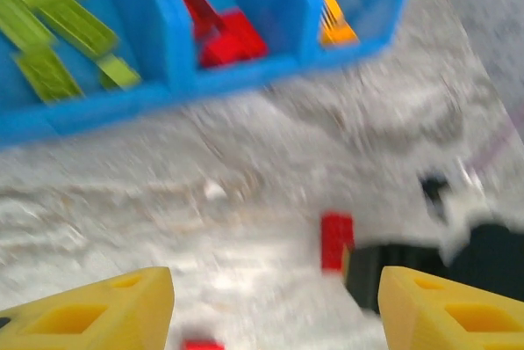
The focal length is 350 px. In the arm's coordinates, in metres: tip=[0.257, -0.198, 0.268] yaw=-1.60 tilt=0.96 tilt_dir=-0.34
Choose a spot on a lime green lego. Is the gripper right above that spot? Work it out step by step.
Lime green lego: at (10, 15)
Where the gripper would land: (162, 308)
Offset right in the image ≈ -0.177 m
Offset up in the image ≈ 0.247 m
Image right, in the arm's axes = (cos(yaw), sin(yaw)) = (cos(-1.60), sin(-1.60)) = (-0.029, -1.000)
Image up, in the arm's axes = (-sin(yaw), cos(yaw)) = (1.000, -0.029)
Move = offset right * image right + offset up * image up = -0.177 * (-0.029, -1.000) + 0.247 * (1.000, -0.029) = (0.252, 0.170) m
Goal = tip + move = (0.257, -0.198) + (0.252, 0.170) = (0.509, -0.028) m
Distance to move = sqrt(0.252^2 + 0.170^2) = 0.304 m
Lined up (within 0.02 m)? 0.304 >= 0.02, so no
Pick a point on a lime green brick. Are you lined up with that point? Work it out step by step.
Lime green brick: at (67, 17)
Where the gripper would land: (162, 308)
Offset right in the image ≈ -0.133 m
Offset up in the image ≈ 0.258 m
Image right, in the arm's axes = (cos(yaw), sin(yaw)) = (cos(-1.60), sin(-1.60)) = (-0.029, -1.000)
Image up, in the arm's axes = (-sin(yaw), cos(yaw)) = (1.000, -0.029)
Move = offset right * image right + offset up * image up = -0.133 * (-0.029, -1.000) + 0.258 * (1.000, -0.029) = (0.262, 0.126) m
Goal = tip + move = (0.257, -0.198) + (0.262, 0.126) = (0.519, -0.072) m
Distance to move = sqrt(0.262^2 + 0.126^2) = 0.291 m
Lined up (within 0.02 m)? 0.291 >= 0.02, so no
